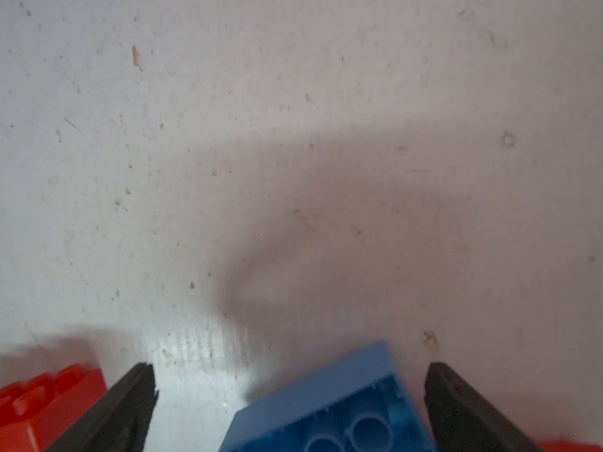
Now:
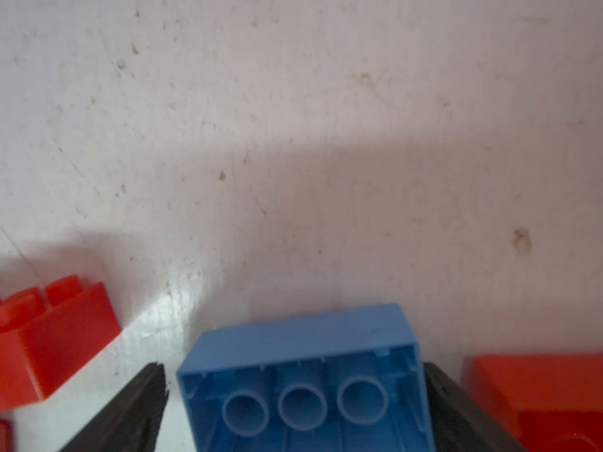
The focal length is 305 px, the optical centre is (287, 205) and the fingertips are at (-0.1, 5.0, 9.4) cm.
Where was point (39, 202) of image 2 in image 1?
[54, 303]
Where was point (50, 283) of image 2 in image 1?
[58, 371]
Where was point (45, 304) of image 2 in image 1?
[55, 392]
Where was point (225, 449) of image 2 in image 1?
out of view
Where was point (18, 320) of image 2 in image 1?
[32, 410]
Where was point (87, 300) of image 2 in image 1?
[87, 385]
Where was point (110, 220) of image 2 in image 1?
[107, 318]
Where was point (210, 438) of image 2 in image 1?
out of view
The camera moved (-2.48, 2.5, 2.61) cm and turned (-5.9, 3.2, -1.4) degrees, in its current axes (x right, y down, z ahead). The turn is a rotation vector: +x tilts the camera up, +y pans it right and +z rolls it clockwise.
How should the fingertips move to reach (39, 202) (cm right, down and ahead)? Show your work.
Match in image 1: (54, 303)
Lens distortion: small, but non-square pixels can throw off triangulation
Depth by eye ≈ 10.4 cm
Right of the camera = (x - centre x) · depth / focal length = (39 - 287) · 10.4 / 305 = -8.5 cm
Down from the camera = (y - centre y) · depth / focal length = (202 - 205) · 10.4 / 305 = -0.1 cm
From the fingertips = (right, down, depth) - fingertips = (-8.5, -0.1, 10.4) - (-0.1, 5.0, 9.4) = (-8.4, -5.1, 1.0) cm
Would the fingertips close on that exact spot? no
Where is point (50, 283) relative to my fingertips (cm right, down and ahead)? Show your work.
Match in image 1: (58, 371)
Lens distortion: small, but non-square pixels can throw off triangulation
Depth by eye ≈ 9.9 cm
Right of the camera = (x - centre x) · depth / focal length = (50 - 287) · 9.9 / 305 = -7.7 cm
Down from the camera = (y - centre y) · depth / focal length = (283 - 205) · 9.9 / 305 = 2.5 cm
From the fingertips = (right, down, depth) - fingertips = (-7.7, 2.5, 9.9) - (-0.1, 5.0, 9.4) = (-7.6, -2.5, 0.5) cm
Would the fingertips close on that exact spot? no
